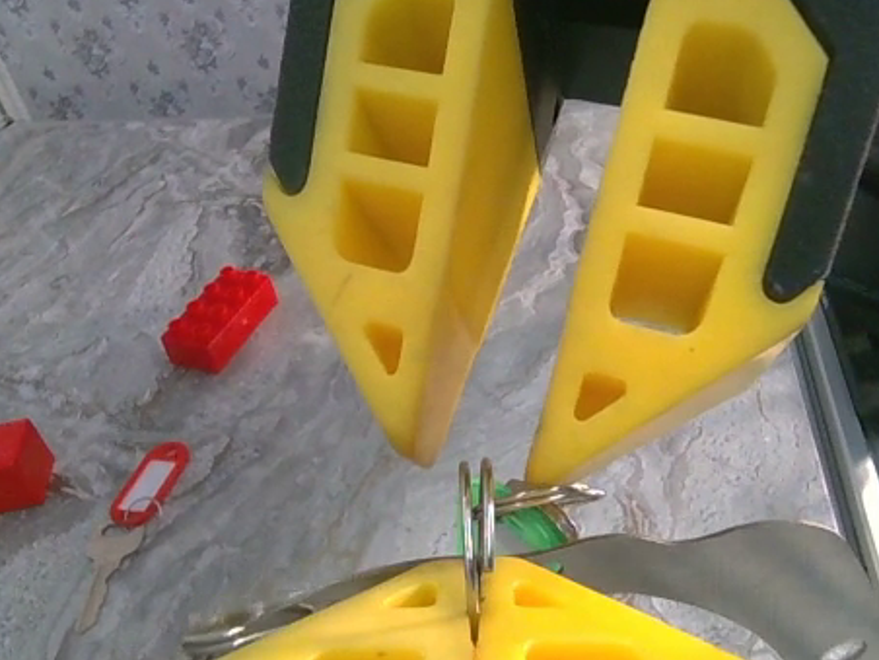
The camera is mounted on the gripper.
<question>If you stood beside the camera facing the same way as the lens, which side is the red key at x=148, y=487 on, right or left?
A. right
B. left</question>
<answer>B</answer>
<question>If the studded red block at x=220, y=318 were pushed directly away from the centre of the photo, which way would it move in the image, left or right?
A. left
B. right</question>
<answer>A</answer>
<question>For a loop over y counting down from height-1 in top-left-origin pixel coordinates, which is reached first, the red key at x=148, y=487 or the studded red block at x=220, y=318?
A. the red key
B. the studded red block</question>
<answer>A</answer>
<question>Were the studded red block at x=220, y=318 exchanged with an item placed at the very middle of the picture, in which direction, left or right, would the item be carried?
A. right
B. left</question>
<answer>B</answer>
